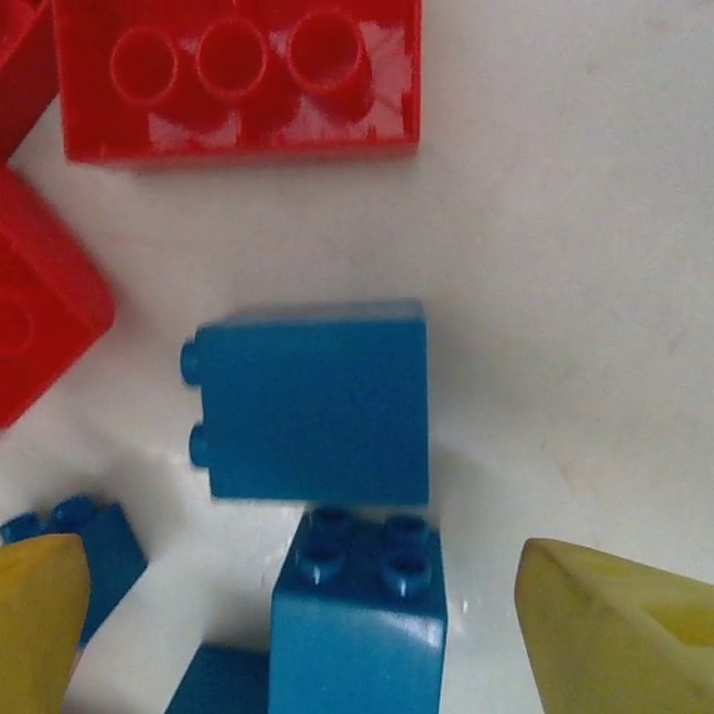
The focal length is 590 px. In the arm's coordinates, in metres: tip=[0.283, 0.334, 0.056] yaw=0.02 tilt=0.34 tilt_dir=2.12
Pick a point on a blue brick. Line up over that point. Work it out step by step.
Blue brick: pixel (226, 677)
Going straight down, the gripper lands at: (333, 475)
Error right in the picture ≈ -0.024 m
Error up in the picture ≈ -0.049 m
Picture right, in the arm's axes = (cos(yaw), sin(yaw)) = (cos(0.02), sin(0.02)) = (1.000, 0.020)
Picture up, in the arm's axes = (-sin(yaw), cos(yaw)) = (-0.020, 1.000)
Move = error right · picture right + error up · picture up = -0.024 · (1.000, 0.020) + (-0.049) · (-0.020, 1.000) = (-0.023, -0.049) m
Goal = tip + move = (0.283, 0.334) + (-0.023, -0.049) = (0.260, 0.285) m
Distance to move = √((-0.023)² + (-0.049)²) = 0.054 m
Lined up before the move (within 0.02 m)? 0.054 ≥ 0.02, so no
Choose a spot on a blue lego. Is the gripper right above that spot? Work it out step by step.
Blue lego: pixel (313, 387)
Going straight down, the gripper lands at: (333, 475)
Error right in the picture ≈ 0.001 m
Error up in the picture ≈ 0.028 m
Picture right, in the arm's axes = (cos(yaw), sin(yaw)) = (cos(0.02), sin(0.02)) = (1.000, 0.020)
Picture up, in the arm's axes = (-sin(yaw), cos(yaw)) = (-0.020, 1.000)
Move = error right · picture right + error up · picture up = 0.001 · (1.000, 0.020) + 0.028 · (-0.020, 1.000) = (0.000, 0.028) m
Goal = tip + move = (0.283, 0.334) + (0.000, 0.028) = (0.283, 0.362) m
Distance to move = √(0.000² + 0.028²) = 0.028 m
Lined up (within 0.02 m)? 0.028 ≥ 0.02, so no
